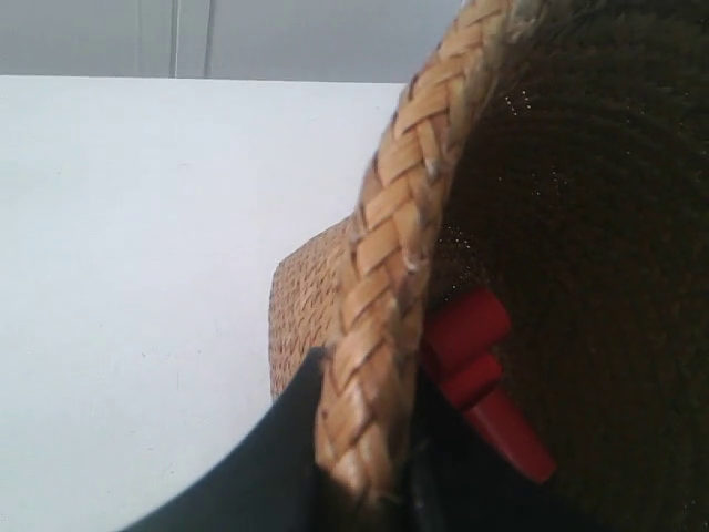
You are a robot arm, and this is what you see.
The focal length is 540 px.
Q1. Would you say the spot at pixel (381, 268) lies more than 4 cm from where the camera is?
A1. Yes.

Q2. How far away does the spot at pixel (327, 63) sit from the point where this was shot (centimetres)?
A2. Approx. 87.4 cm.

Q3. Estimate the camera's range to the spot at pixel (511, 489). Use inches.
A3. Approx. 2.7 in.

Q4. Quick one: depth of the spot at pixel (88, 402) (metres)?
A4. Approx. 0.373 m.

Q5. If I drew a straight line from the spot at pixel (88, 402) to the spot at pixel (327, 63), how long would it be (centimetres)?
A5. Approx. 65.2 cm.

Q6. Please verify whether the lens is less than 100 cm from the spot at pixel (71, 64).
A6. Yes.

